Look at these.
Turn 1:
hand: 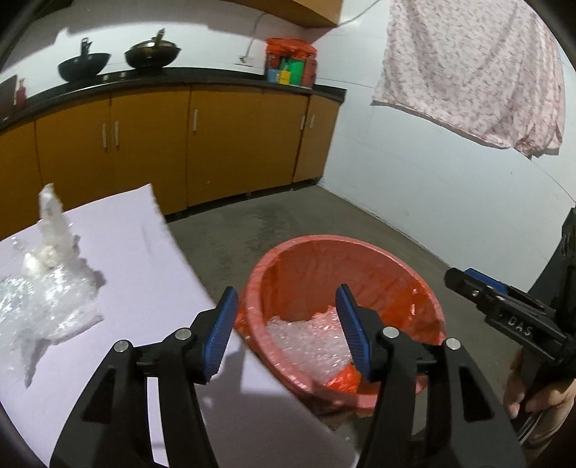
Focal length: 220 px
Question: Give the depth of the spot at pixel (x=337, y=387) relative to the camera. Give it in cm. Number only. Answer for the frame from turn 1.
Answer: 24

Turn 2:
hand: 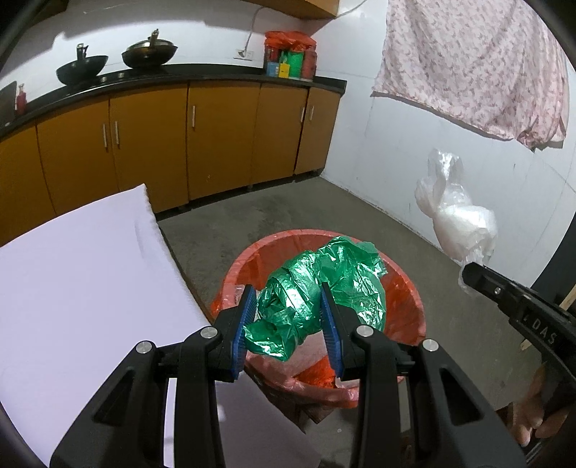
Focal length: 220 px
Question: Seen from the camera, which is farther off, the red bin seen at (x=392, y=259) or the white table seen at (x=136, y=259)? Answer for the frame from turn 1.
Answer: red bin

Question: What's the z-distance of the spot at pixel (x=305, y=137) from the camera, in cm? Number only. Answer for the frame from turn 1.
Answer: 143

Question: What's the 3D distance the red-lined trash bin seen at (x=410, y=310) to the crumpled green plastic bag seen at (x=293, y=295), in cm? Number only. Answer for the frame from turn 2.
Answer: 26

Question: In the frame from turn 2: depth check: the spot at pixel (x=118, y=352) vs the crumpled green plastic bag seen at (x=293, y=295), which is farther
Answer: spot at pixel (x=118, y=352)

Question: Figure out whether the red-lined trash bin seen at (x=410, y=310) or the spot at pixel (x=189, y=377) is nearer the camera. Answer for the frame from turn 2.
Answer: spot at pixel (x=189, y=377)

